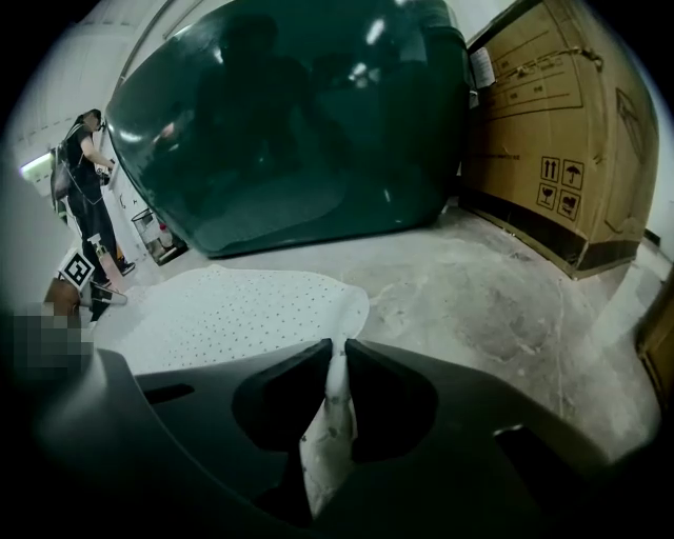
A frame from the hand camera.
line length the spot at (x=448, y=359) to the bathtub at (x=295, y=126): 14.4 inches.
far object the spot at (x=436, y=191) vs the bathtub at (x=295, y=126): The spot at (x=436, y=191).
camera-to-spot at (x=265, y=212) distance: 12.1 inches.
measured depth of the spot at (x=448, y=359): 4.4 inches.
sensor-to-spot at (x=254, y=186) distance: 10.7 inches.
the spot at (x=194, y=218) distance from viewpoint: 12.5 inches.
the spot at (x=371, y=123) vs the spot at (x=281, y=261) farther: The spot at (x=281, y=261).
